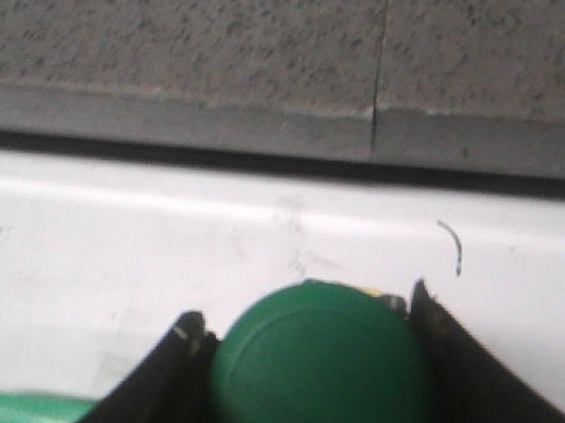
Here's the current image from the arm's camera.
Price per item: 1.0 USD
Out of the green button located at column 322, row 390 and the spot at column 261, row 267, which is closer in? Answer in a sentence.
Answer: Between the green button located at column 322, row 390 and the spot at column 261, row 267, the one that comes first in depth is the green button located at column 322, row 390.
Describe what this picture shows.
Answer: A round green object sits between two dark gripper fingers in front of a white surface, with a speckled stone-like strip at the top.
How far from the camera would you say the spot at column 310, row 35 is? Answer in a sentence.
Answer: The camera sees the spot at column 310, row 35 at a depth of 221mm.
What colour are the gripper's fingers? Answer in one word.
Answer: Black
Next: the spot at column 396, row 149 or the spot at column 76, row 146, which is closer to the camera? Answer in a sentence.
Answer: Of the spot at column 396, row 149 and the spot at column 76, row 146, nearest the camera position is the spot at column 396, row 149.
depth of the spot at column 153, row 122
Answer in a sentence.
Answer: In this image, the depth of the spot at column 153, row 122 is roughly 241mm.
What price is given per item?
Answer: 1.0 USD
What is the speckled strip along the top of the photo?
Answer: It looks like stone or tile with a seam running through it.
